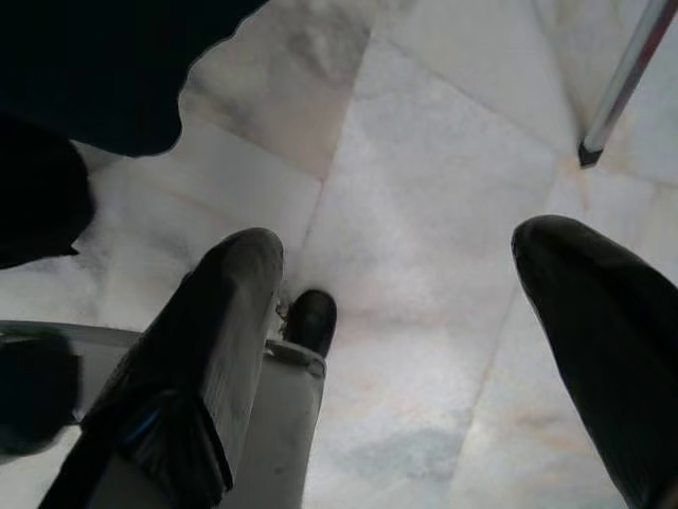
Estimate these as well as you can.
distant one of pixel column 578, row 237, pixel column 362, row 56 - Pixel column 362, row 56
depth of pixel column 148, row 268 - 62cm
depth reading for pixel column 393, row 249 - 62cm
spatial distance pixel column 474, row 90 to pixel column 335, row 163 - 23cm
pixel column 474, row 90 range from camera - 61cm
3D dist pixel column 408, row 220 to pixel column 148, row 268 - 39cm
